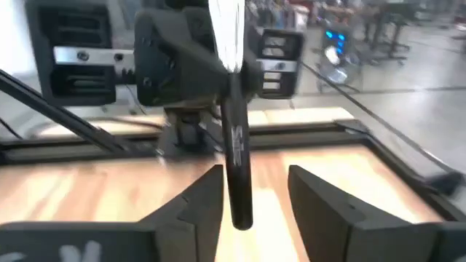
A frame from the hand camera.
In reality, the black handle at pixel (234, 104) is 11 mm wide.
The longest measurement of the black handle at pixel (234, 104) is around 73 mm.
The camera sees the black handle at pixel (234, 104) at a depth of 102 mm.
